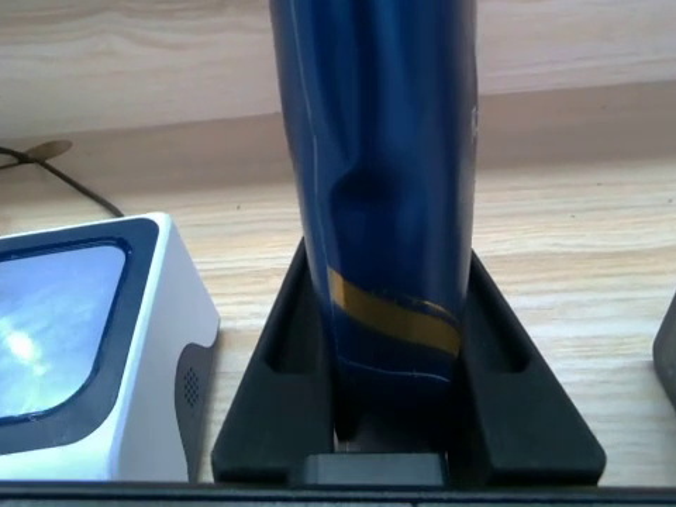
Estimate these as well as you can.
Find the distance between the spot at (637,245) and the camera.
24 cm.

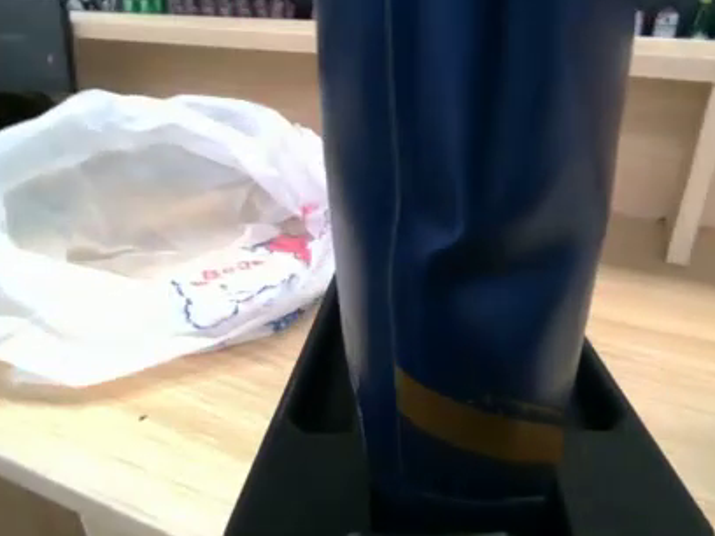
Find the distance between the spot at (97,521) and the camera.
30 cm.

